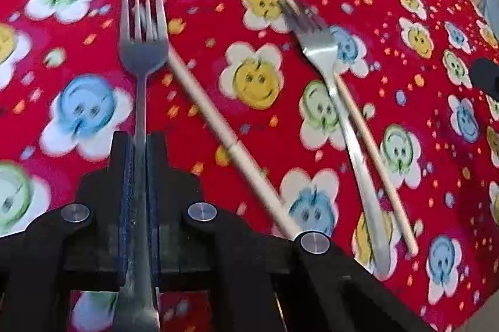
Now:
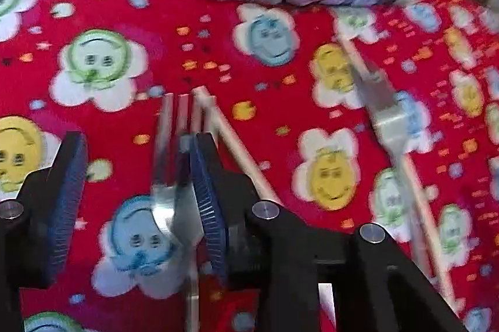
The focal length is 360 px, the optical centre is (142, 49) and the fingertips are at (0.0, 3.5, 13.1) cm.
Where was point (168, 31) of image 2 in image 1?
out of view
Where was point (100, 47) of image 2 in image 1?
out of view
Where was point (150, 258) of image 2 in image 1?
[90, 124]
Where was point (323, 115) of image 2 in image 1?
[250, 35]
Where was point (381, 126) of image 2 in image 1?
[306, 45]
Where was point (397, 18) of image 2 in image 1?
out of view
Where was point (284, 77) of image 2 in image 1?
[215, 5]
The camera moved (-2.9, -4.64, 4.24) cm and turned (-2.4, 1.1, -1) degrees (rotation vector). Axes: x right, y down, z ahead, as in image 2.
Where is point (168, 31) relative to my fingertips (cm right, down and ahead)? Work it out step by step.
Same point in image 1: out of view, so can't triangulate
Depth ≈ 16.4 cm
Right of the camera = (x - centre x) · depth / focal length = (168 - 142) · 16.4 / 360 = 1.2 cm
Down from the camera = (y - centre y) · depth / focal length = (31 - 49) · 16.4 / 360 = -0.8 cm
From the fingertips = (right, down, depth) - fingertips = (1.2, -0.8, 16.4) - (0.0, 3.5, 13.1) = (1.2, -4.3, 3.3) cm
Between the fingers? no
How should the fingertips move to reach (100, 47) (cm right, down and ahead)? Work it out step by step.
Same point in image 1: out of view, so can't triangulate
Depth ≈ 15.3 cm
Right of the camera = (x - centre x) · depth / focal length = (100 - 142) · 15.3 / 360 = -1.8 cm
Down from the camera = (y - centre y) · depth / focal length = (47 - 49) · 15.3 / 360 = -0.1 cm
From the fingertips = (right, down, depth) - fingertips = (-1.8, -0.1, 15.3) - (0.0, 3.5, 13.1) = (-1.8, -3.6, 2.2) cm
Between the fingers? no
